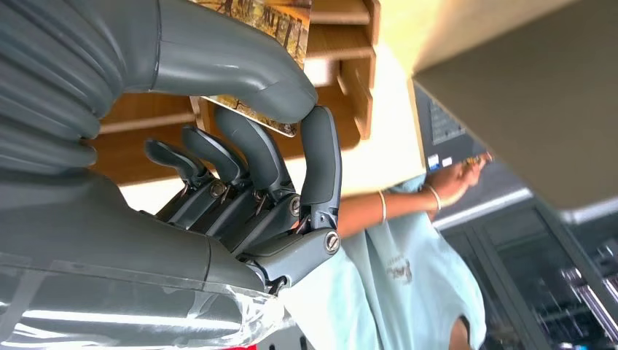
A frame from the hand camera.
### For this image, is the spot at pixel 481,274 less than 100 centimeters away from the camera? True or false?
false

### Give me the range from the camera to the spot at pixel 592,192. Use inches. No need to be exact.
about 6 inches

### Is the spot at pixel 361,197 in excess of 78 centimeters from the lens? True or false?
false

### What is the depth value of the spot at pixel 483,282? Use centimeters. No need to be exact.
about 310 centimeters

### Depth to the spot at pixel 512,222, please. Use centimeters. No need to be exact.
about 331 centimeters

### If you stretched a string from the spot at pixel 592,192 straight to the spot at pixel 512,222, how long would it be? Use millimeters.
about 3793 millimeters

